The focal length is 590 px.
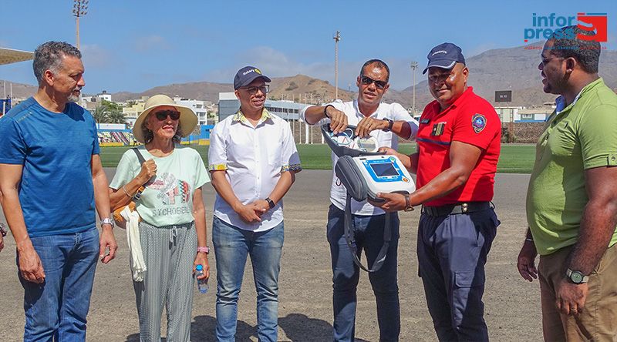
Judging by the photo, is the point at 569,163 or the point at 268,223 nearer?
the point at 569,163

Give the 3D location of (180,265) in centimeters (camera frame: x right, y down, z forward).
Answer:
(-100, 74, 459)

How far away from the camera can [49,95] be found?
390 centimetres

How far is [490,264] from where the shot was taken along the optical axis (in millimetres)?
7773

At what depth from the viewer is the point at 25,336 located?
3984 mm

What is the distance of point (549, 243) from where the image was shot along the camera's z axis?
3428 millimetres

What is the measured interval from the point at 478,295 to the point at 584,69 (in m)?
1.65

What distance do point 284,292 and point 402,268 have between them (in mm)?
1763

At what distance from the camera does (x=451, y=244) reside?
404 centimetres

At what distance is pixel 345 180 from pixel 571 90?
152cm

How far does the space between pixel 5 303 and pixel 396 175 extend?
183 inches

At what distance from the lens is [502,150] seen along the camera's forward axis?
48.5 meters

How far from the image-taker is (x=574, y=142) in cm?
321

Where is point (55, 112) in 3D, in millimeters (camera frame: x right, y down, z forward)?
(-1703, -391, 3939)

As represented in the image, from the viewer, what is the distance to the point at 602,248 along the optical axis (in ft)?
10.2

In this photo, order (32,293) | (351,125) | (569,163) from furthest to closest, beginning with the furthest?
(351,125)
(32,293)
(569,163)

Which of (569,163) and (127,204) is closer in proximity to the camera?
(569,163)

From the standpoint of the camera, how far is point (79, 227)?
4.04 metres

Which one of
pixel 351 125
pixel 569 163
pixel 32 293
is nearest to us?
pixel 569 163

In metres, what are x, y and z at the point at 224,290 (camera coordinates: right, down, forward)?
(-0.69, 0.99, 4.84)

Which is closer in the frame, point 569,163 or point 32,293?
point 569,163

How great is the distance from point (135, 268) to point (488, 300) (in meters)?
3.84

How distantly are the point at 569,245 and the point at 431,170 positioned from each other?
1127mm
